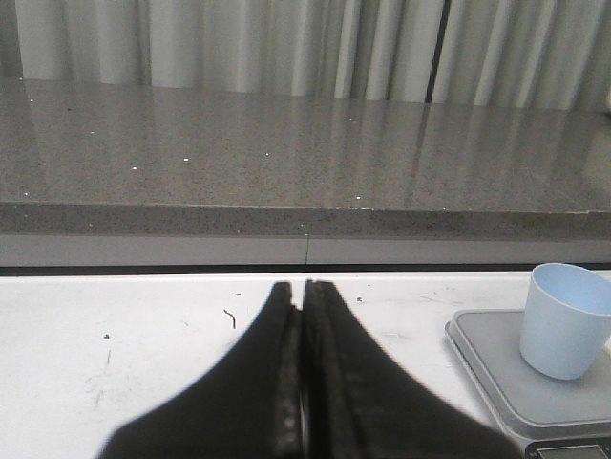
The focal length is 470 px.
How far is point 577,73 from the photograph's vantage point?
123.7 centimetres

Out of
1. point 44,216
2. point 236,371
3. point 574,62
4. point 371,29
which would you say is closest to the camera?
point 236,371

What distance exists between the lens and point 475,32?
117.7cm

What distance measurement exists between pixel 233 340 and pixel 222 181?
227mm

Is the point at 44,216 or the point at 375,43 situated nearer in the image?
the point at 44,216

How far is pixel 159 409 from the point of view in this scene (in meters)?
0.064

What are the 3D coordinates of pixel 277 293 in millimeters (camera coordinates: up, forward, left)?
(-21, 117, 7)

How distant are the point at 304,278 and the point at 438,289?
0.570 feet

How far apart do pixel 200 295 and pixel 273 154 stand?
10.90 inches

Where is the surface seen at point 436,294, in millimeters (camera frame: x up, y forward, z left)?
(-108, 595, -165)

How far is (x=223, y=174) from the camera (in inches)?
25.62

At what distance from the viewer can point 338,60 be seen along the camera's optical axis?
1157mm

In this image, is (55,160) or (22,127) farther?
(22,127)

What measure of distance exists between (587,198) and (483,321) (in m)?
0.316

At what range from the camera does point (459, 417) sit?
0.212 feet

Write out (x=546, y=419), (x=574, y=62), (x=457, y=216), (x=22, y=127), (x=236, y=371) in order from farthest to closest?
(x=574, y=62) → (x=22, y=127) → (x=457, y=216) → (x=546, y=419) → (x=236, y=371)

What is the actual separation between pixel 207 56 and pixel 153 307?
79.2 centimetres

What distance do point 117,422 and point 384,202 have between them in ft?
1.255

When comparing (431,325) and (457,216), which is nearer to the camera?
(431,325)

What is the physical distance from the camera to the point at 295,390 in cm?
7.6

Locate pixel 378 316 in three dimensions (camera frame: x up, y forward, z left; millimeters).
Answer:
(-126, 544, -84)

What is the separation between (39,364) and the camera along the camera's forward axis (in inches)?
17.29

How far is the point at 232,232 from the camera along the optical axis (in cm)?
57.6
